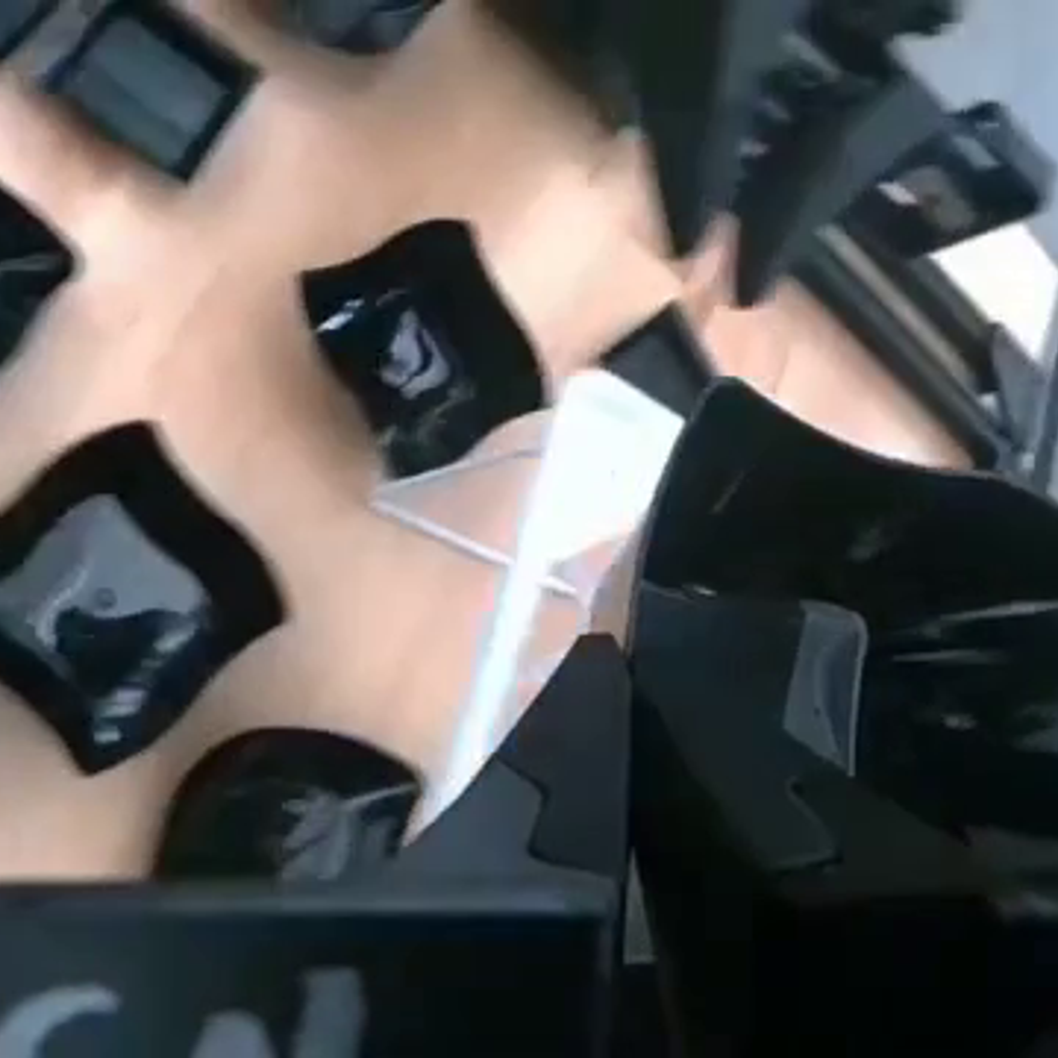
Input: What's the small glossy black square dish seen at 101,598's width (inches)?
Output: 3 inches
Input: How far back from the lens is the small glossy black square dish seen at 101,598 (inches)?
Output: 13 inches
